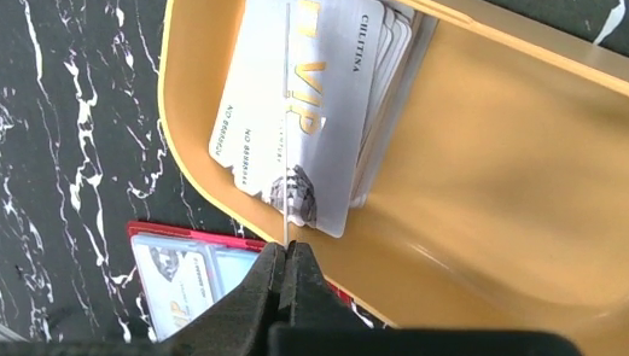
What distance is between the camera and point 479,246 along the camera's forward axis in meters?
0.198

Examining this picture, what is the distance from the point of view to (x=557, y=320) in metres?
0.186

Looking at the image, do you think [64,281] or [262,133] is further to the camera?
[64,281]

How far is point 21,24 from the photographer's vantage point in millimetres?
331

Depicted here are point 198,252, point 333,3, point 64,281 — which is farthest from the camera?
point 64,281

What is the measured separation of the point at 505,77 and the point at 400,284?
0.081 m

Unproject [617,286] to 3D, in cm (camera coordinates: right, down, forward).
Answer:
(10.1, 3.6, 17.2)

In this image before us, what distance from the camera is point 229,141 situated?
21.2cm

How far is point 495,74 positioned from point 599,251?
0.224 ft

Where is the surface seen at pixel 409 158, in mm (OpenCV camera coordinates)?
(37, -7, 202)

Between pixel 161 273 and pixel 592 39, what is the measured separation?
25.2 centimetres

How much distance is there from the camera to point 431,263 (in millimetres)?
208

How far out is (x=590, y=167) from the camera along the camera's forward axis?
0.166m

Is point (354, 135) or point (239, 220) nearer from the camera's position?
point (354, 135)

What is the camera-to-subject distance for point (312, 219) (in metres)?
0.198

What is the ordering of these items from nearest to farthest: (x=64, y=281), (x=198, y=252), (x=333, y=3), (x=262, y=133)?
(x=333, y=3) → (x=262, y=133) → (x=198, y=252) → (x=64, y=281)

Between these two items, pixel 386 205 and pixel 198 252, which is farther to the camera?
pixel 198 252

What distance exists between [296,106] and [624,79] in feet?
0.335

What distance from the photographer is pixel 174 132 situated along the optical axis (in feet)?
0.696

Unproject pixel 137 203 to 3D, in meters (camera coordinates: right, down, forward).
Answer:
(-0.109, 0.016, 0.320)

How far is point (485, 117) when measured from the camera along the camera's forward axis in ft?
0.593

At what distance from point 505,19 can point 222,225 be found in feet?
0.607

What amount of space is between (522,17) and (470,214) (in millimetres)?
74
